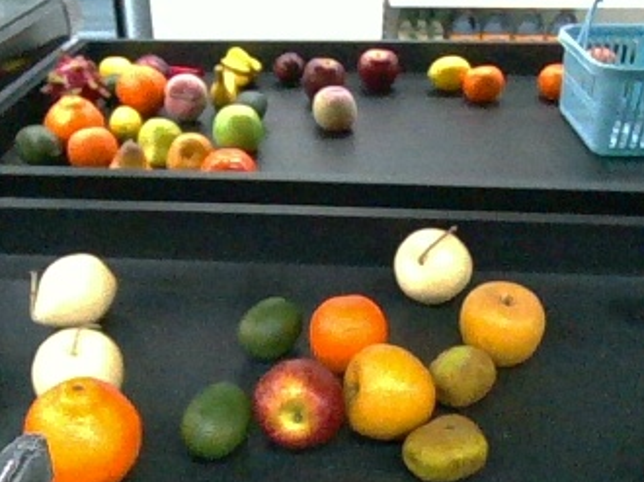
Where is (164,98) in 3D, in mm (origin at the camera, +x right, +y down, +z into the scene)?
(-282, -254, 1405)

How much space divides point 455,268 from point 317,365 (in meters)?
0.255

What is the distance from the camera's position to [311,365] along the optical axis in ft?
2.343

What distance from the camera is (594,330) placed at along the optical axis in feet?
2.840

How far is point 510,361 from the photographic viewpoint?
0.792 meters

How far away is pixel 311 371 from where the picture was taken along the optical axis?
70.3 centimetres

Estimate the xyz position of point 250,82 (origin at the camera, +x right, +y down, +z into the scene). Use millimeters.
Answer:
(-148, -325, 1626)

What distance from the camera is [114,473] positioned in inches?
24.17

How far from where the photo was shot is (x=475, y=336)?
800mm

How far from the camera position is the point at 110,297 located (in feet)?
2.797

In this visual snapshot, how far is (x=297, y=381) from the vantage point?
27.25 inches

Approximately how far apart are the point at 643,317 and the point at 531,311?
178 millimetres

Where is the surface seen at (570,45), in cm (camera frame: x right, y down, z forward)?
(44.3, -34.7, 142.2)

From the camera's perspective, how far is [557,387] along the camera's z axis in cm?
77.6
